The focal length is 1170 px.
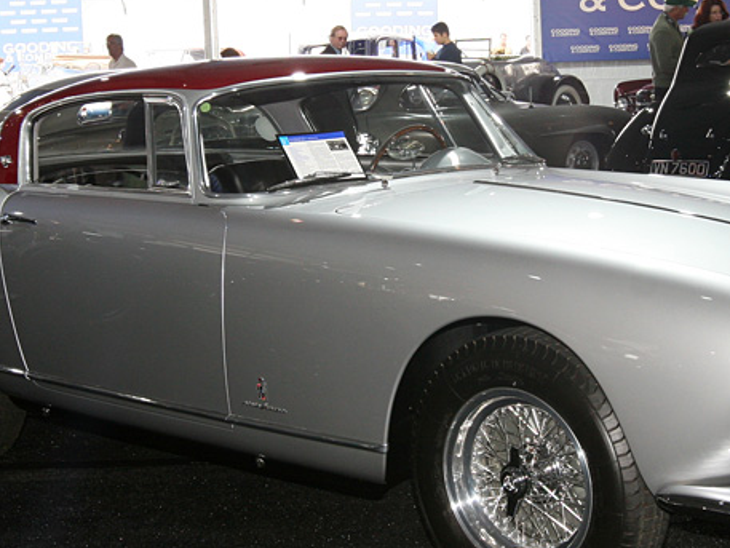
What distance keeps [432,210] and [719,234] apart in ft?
2.42

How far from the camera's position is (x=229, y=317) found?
125 inches

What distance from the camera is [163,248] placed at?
333cm

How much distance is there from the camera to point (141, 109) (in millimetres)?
3801

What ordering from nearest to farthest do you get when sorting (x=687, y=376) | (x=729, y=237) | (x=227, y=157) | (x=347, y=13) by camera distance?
(x=687, y=376) → (x=729, y=237) → (x=227, y=157) → (x=347, y=13)

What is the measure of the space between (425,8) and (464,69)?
52.2 feet

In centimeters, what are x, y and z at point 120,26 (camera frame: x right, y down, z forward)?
(-437, -444, 2113)

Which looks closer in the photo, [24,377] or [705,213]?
[705,213]

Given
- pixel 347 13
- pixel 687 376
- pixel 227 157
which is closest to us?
pixel 687 376

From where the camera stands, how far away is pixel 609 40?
15.8 m

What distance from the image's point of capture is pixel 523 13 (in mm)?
20690

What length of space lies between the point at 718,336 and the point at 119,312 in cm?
181

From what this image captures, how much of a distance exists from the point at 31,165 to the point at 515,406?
202 centimetres

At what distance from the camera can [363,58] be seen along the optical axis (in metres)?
3.95

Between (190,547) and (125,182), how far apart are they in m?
1.12

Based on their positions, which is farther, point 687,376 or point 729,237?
point 729,237

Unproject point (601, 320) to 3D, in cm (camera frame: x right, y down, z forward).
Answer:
(50, 10, 248)

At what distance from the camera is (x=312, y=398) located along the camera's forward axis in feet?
9.93

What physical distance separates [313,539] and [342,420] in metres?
0.54

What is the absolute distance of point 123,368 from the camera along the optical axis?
11.4 feet

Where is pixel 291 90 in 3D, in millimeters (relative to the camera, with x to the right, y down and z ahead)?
(-224, -564, 3591)

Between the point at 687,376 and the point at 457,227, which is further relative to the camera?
the point at 457,227

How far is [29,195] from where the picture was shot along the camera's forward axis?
12.5 feet
